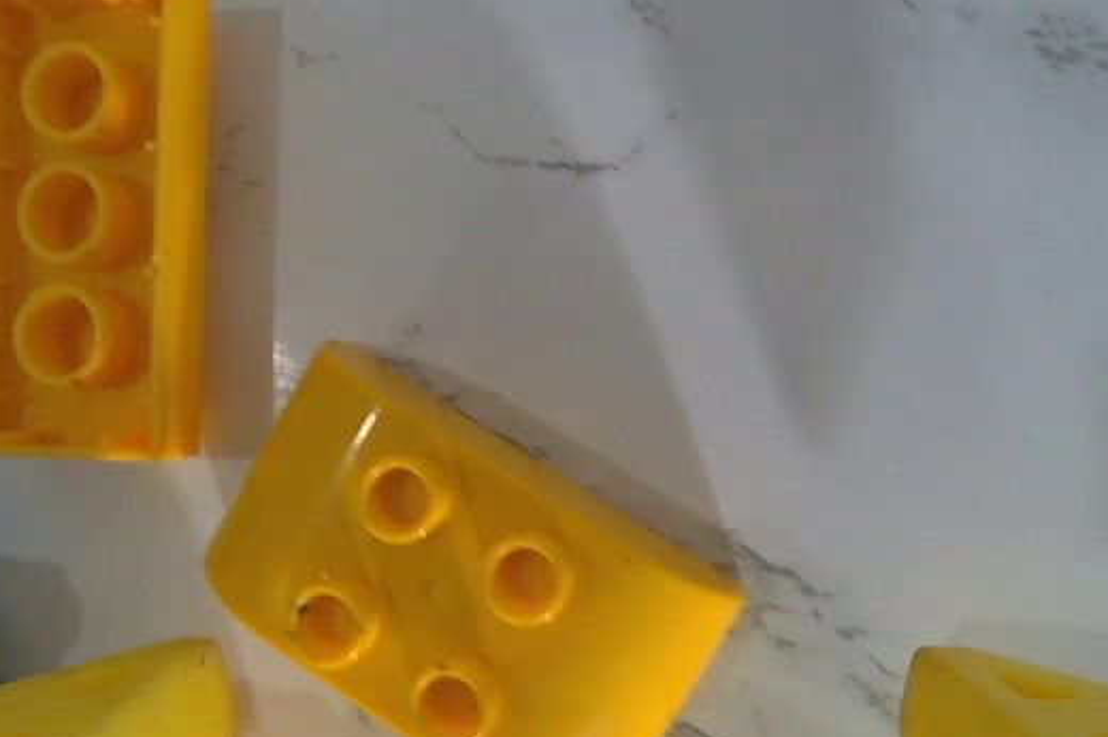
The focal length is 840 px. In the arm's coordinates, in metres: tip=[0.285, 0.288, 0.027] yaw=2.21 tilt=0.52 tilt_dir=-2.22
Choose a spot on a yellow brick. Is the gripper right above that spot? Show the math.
Yellow brick: at (516, 625)
Where the gripper would land: (567, 688)
Gap right in the picture ~ -0.004 m
Gap up in the picture ~ 0.008 m
Picture right, in the arm's axes = (cos(yaw), sin(yaw)) = (cos(2.21), sin(2.21)) = (-0.597, 0.803)
Picture up, in the arm's axes = (-sin(yaw), cos(yaw)) = (-0.803, -0.597)
Move = gap right * picture right + gap up * picture up = -0.004 * (-0.597, 0.803) + 0.008 * (-0.803, -0.597) = (-0.004, -0.008) m
Goal = tip + move = (0.285, 0.288) + (-0.004, -0.008) = (0.281, 0.280) m
Length of the move = sqrt((-0.004)**2 + (-0.008)**2) = 0.009 m
Lined up (within 0.02 m)? 0.009 < 0.02, so yes
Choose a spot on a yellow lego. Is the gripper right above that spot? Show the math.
Yellow lego: at (82, 64)
Where the gripper would land: (567, 688)
Gap right in the picture ~ -0.064 m
Gap up in the picture ~ 0.076 m
Picture right, in the arm's axes = (cos(yaw), sin(yaw)) = (cos(2.21), sin(2.21)) = (-0.597, 0.803)
Picture up, in the arm's axes = (-sin(yaw), cos(yaw)) = (-0.803, -0.597)
Move = gap right * picture right + gap up * picture up = -0.064 * (-0.597, 0.803) + 0.076 * (-0.803, -0.597) = (-0.023, -0.097) m
Goal = tip + move = (0.285, 0.288) + (-0.023, -0.097) = (0.262, 0.191) m
Length of the move = sqrt((-0.023)**2 + (-0.097)**2) = 0.100 m
Lined up (within 0.02 m)? 0.100 >= 0.02, so no
